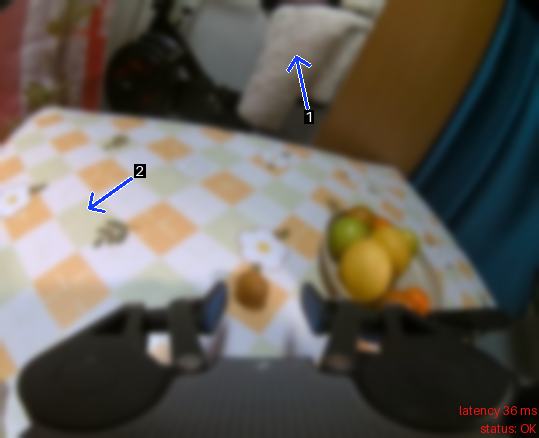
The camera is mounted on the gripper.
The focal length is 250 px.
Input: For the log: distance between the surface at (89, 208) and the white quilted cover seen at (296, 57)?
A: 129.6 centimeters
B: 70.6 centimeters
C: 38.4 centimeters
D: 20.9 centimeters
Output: B: 70.6 centimeters
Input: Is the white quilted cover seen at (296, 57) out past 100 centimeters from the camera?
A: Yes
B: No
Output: B: No
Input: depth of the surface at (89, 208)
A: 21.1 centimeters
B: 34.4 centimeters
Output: A: 21.1 centimeters
